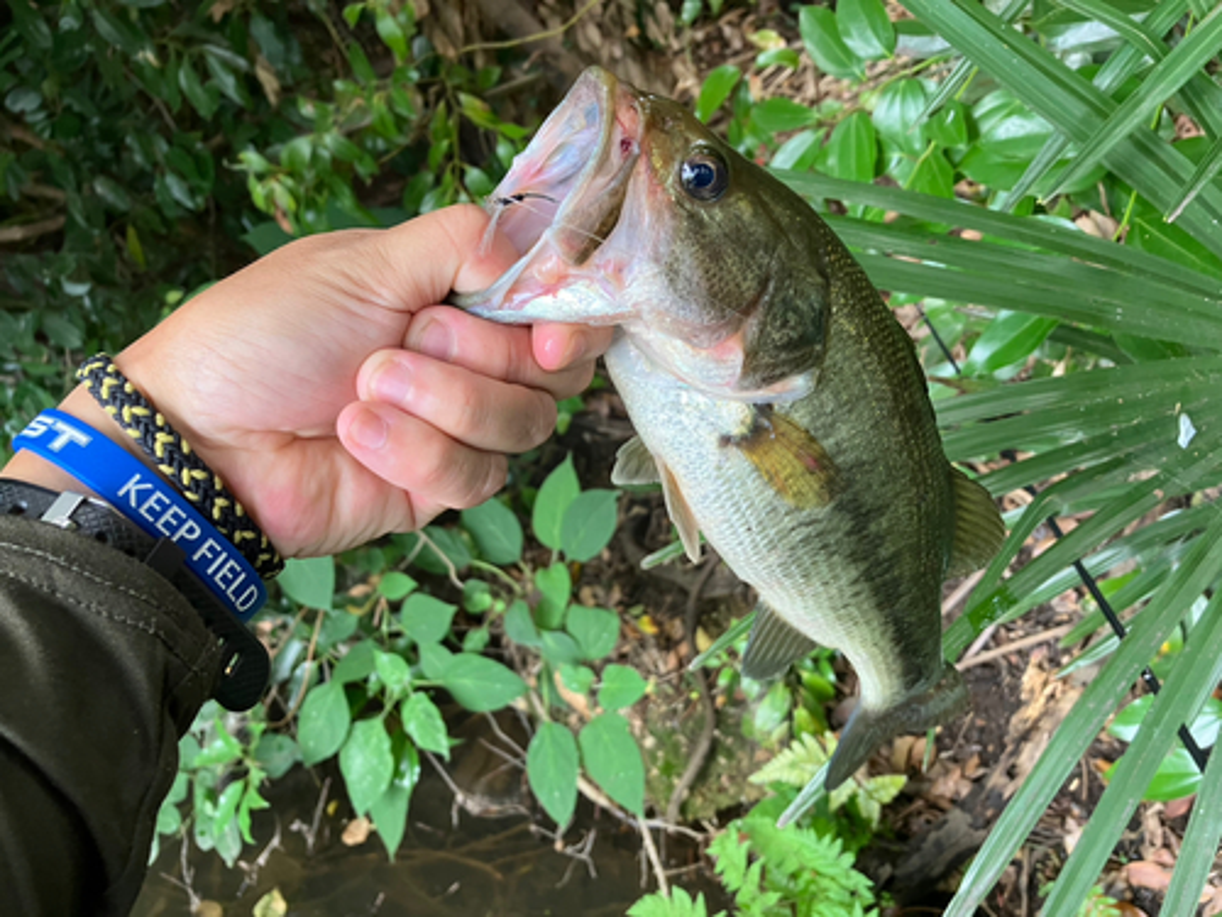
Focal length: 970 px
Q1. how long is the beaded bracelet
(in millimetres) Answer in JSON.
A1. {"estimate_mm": 65}

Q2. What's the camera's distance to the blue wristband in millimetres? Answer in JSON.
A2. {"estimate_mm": 220}

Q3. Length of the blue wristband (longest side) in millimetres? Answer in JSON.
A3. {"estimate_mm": 66}

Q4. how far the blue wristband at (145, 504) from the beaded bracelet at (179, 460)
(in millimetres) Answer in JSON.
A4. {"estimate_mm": 12}

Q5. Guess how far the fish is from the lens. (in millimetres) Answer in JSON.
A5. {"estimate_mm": 205}

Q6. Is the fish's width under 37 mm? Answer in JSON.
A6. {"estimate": false}

